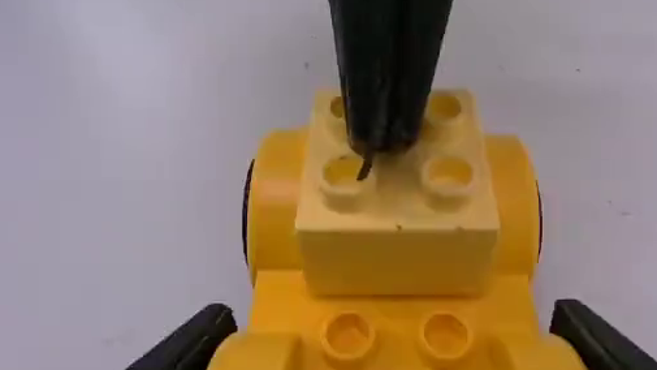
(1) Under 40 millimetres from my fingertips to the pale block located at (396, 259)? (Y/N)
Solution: Y
